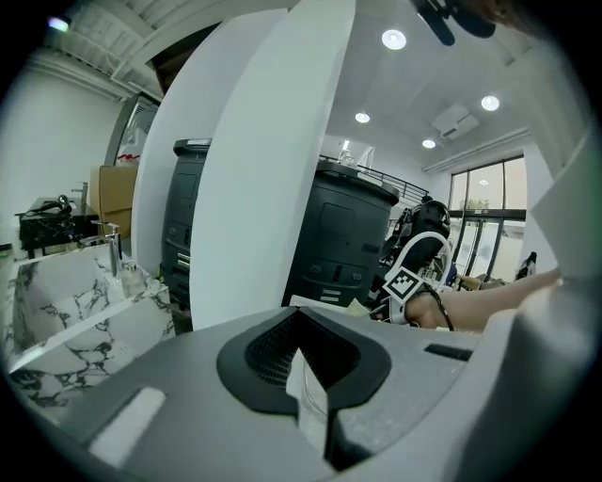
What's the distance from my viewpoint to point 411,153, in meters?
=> 4.495 meters
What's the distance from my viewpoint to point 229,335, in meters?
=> 0.062 meters
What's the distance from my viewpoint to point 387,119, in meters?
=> 3.613 meters
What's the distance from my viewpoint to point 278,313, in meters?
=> 0.093 meters
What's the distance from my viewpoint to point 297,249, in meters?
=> 0.653 meters
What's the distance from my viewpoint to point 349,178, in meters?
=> 0.574 meters
